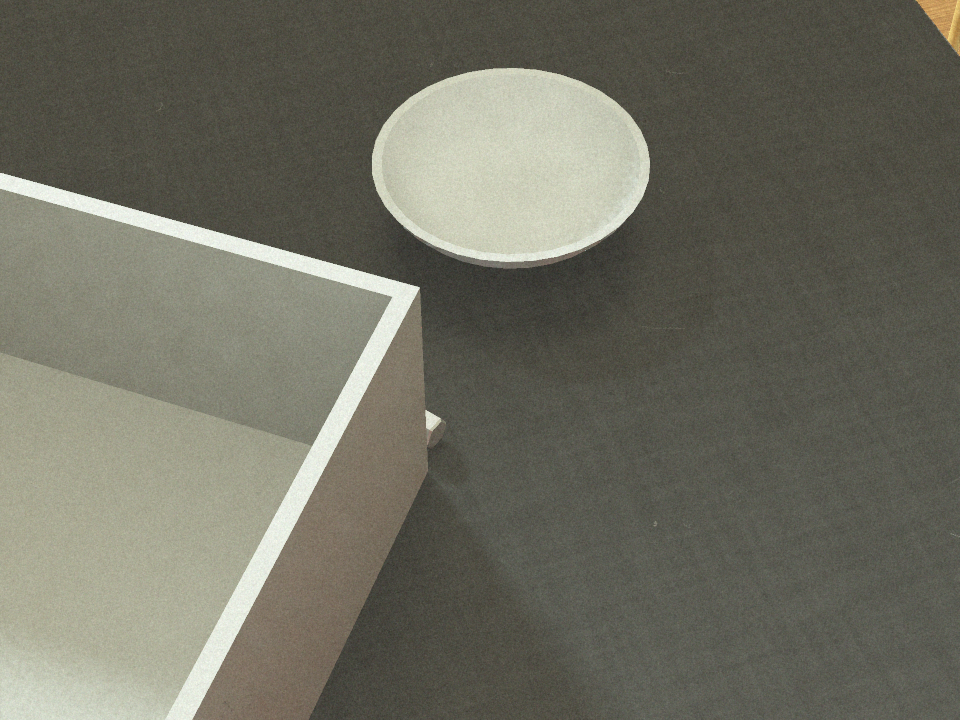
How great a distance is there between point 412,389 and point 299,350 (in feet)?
0.107

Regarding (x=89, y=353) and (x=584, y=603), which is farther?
(x=89, y=353)

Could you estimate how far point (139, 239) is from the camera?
0.449 meters

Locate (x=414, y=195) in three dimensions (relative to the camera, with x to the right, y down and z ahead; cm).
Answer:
(-2.0, -5.1, 54.8)

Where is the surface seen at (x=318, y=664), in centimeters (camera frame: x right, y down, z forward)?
(-4.0, 7.5, 43.6)

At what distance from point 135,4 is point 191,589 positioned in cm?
24.6

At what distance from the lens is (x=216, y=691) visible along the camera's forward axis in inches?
14.44

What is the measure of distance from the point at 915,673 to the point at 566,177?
0.633 feet

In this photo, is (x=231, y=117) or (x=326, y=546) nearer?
(x=326, y=546)

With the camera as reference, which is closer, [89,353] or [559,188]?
[89,353]

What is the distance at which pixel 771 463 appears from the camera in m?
0.491

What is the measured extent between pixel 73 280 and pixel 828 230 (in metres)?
0.229

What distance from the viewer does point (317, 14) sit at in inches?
24.21

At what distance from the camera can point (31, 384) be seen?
50.6 centimetres

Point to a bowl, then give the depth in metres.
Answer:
(510, 167), 0.560 metres

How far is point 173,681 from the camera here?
44.4 cm

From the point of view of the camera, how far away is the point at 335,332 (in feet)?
1.473

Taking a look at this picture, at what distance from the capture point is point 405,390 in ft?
1.459
